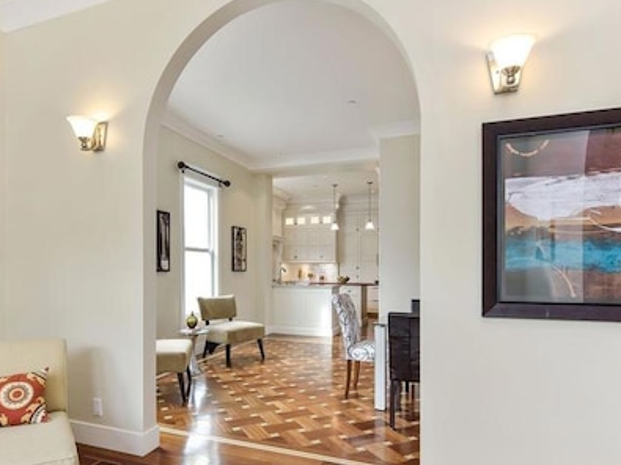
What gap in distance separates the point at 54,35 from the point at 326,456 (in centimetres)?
341

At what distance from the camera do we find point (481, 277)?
2010 millimetres

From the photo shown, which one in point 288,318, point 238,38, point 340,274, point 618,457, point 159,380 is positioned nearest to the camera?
point 618,457

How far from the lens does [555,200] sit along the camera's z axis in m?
1.94

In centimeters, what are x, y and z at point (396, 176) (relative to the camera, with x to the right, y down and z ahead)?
(107, -68, 560)

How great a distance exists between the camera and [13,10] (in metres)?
2.99

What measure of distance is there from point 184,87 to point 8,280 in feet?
8.20

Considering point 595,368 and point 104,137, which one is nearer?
point 595,368

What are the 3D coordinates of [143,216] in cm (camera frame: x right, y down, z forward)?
(-107, -10, 262)

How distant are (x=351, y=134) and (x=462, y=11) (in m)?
3.84

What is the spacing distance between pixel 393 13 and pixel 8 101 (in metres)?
2.74

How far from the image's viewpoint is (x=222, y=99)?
4672 millimetres

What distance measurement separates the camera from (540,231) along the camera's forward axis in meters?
1.95

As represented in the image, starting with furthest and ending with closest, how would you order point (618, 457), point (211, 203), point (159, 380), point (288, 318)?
point (288, 318) → point (211, 203) → point (159, 380) → point (618, 457)

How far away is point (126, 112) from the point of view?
271cm

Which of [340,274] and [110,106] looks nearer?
[110,106]

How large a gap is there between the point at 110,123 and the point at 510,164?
236 centimetres

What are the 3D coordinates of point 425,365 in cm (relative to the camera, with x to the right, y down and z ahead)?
(55, 66, 208)

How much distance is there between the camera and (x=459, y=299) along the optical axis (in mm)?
2046

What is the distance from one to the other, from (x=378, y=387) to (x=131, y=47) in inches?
126

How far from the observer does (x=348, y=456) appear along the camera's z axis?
2.64 metres

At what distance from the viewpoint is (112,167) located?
2.71 m

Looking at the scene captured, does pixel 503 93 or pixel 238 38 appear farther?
pixel 238 38
